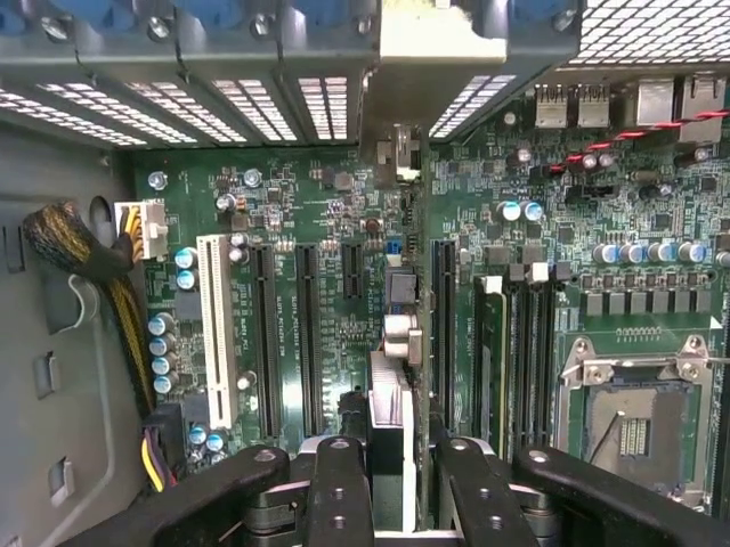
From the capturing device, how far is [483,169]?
20.2 centimetres

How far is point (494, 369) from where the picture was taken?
0.199 meters

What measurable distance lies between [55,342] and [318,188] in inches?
4.59

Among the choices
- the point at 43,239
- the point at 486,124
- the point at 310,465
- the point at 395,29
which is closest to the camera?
the point at 395,29

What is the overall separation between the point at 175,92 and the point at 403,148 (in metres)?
0.060

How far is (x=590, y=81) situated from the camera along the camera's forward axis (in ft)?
0.573

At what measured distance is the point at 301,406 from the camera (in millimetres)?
212

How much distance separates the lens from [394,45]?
8.2 cm

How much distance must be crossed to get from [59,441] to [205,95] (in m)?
0.128

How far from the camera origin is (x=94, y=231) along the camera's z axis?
0.181 meters

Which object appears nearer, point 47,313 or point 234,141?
point 47,313

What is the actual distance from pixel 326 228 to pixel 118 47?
121mm

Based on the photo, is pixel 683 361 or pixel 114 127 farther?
pixel 683 361

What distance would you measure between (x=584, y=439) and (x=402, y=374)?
138mm

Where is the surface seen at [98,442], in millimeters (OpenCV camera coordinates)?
(-105, 65, 177)

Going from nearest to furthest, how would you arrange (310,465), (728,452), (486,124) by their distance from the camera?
1. (310,465)
2. (486,124)
3. (728,452)

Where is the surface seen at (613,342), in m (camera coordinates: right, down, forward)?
(0.120, 0.030, 0.214)

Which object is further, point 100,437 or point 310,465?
point 100,437

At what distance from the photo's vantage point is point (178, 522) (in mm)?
79

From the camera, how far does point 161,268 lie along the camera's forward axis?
203 millimetres

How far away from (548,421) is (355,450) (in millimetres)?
145

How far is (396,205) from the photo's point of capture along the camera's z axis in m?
0.203

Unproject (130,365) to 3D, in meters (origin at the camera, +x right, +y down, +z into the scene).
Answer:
(-0.104, 0.038, 0.199)
